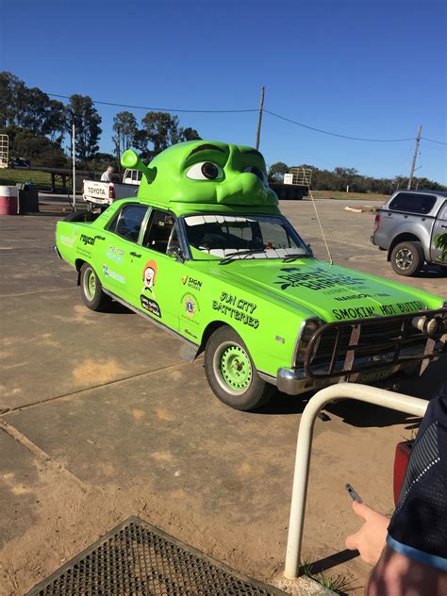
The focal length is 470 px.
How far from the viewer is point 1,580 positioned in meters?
2.23

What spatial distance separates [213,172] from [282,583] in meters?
4.14

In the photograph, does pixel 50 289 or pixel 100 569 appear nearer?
pixel 100 569

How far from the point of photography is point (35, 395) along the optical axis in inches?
159

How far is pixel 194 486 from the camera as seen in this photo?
119 inches

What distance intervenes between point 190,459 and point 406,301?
2203 millimetres

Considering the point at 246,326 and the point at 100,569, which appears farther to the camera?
the point at 246,326

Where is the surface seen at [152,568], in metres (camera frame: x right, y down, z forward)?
(-0.36, 1.36, 2.35)

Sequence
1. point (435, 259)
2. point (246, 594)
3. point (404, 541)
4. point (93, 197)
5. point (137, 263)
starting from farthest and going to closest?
point (93, 197) → point (435, 259) → point (137, 263) → point (246, 594) → point (404, 541)

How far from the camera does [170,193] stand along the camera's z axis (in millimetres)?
5184

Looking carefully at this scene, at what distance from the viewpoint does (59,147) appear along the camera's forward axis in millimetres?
68438

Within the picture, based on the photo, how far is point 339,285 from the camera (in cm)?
413

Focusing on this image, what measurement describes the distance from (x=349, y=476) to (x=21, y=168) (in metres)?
49.3

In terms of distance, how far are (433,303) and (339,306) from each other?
1120 mm

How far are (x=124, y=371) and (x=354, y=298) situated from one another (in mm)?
2342

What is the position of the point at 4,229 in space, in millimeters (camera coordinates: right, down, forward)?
(-6085, -1897, 12953)

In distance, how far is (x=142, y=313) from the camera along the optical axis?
5.14 m

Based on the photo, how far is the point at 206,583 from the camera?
7.47 ft

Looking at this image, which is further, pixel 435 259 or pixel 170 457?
pixel 435 259

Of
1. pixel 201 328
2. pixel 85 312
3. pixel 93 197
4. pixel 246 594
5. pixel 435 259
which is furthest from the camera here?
pixel 93 197

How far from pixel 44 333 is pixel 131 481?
299 cm

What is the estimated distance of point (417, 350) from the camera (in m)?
3.99

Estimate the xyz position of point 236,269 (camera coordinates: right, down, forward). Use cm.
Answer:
(12, -27, 439)
